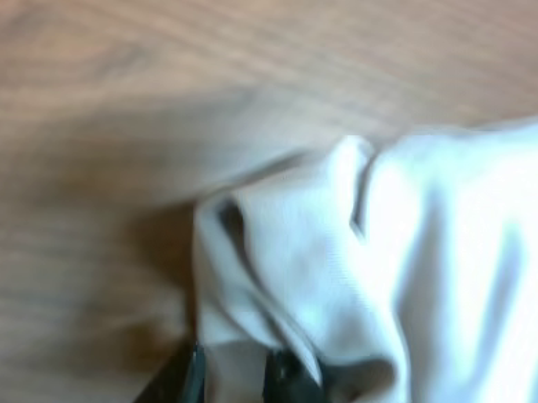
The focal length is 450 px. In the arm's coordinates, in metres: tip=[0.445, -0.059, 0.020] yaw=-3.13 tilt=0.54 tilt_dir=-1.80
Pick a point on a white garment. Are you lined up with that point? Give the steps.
White garment: pixel (453, 264)
Where the gripper would land: (223, 343)
Gap right in the picture ≈ 0.067 m
Gap up in the picture ≈ 0.021 m
Picture right, in the arm's axes = (cos(yaw), sin(yaw)) = (cos(-3.13), sin(-3.13)) = (-1.000, -0.012)
Picture up, in the arm's axes = (-sin(yaw), cos(yaw)) = (0.012, -1.000)
Move = gap right × picture right + gap up × picture up = 0.067 × (-1.000, -0.012) + 0.021 × (0.012, -1.000) = (-0.067, -0.022) m
Goal = tip + move = (0.445, -0.059) + (-0.067, -0.022) = (0.378, -0.081) m
Distance to move = √((-0.067)² + (-0.022)²) = 0.071 m
Lined up (within 0.02 m)? 0.071 ≥ 0.02, so no
